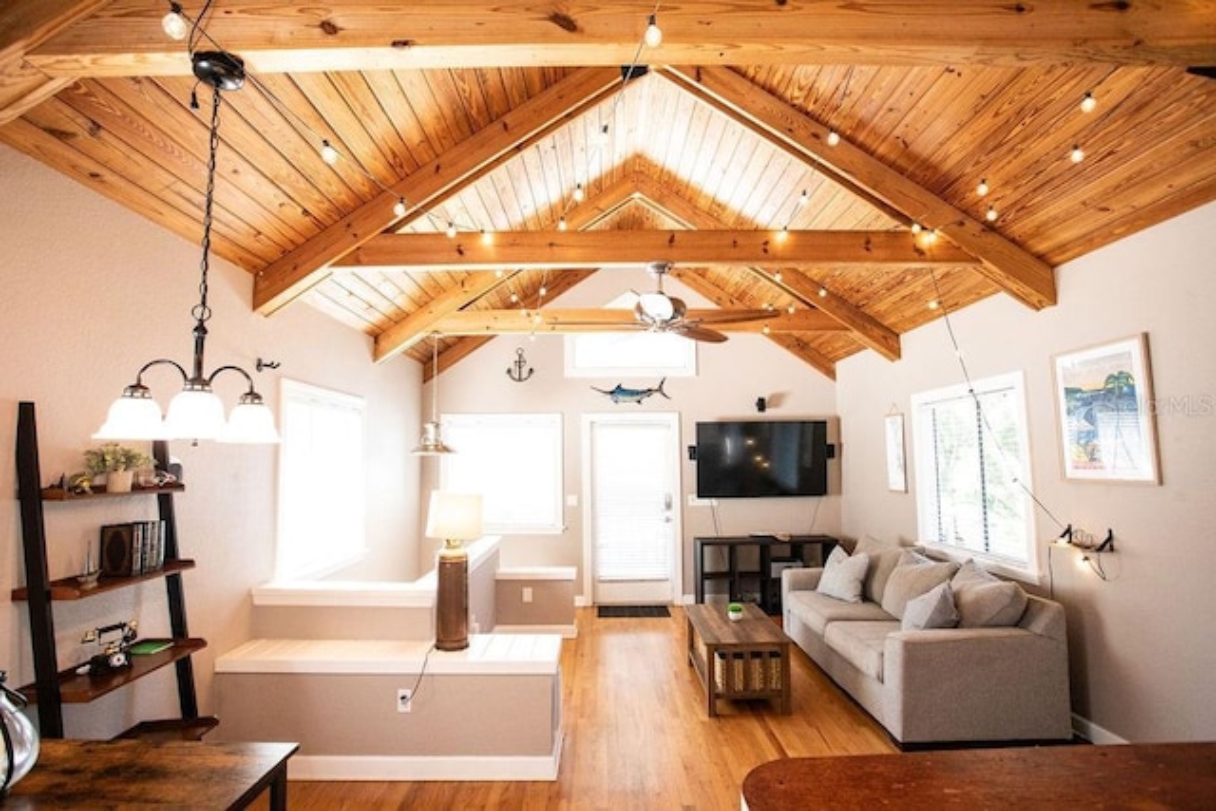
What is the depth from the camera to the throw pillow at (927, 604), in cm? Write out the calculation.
Edge pixels: (901, 620), (958, 620)
Physical span across the view ≈ 34.3 cm
Span in the image = 958 - 901 = 57 px
Focal length ≈ 620 px
Depth = focal length × physical span / span in the image = 620 × 34.3 / 57 = 373.1 cm
